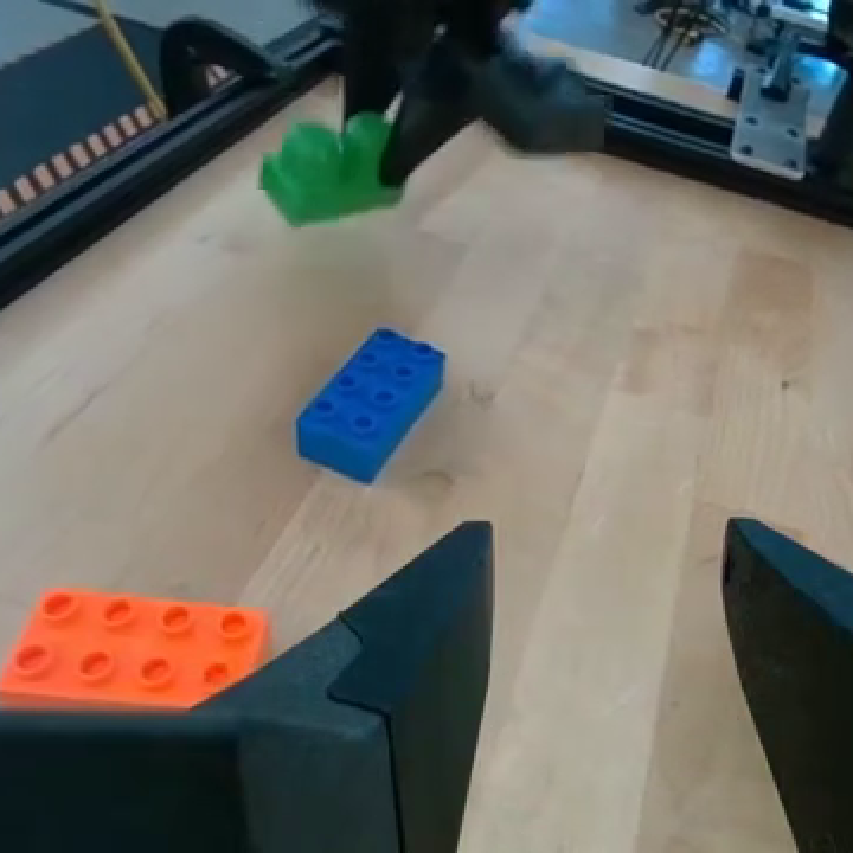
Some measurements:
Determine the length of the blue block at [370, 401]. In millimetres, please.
64 millimetres.
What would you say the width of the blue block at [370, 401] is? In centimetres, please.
3.6 centimetres.
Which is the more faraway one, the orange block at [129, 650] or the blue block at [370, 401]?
The blue block.
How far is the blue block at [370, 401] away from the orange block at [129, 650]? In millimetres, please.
119 millimetres.
